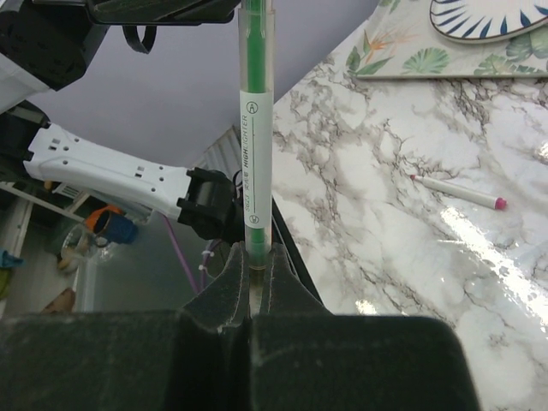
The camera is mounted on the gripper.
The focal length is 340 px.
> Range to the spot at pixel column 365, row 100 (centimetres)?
55.1 centimetres
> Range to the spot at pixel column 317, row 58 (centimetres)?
69.9 centimetres
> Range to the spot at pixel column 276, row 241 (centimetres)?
53.4 centimetres
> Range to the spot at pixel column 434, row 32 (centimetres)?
51.3 centimetres
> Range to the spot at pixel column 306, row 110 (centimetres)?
63.1 centimetres
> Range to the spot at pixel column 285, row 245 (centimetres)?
51.9 centimetres
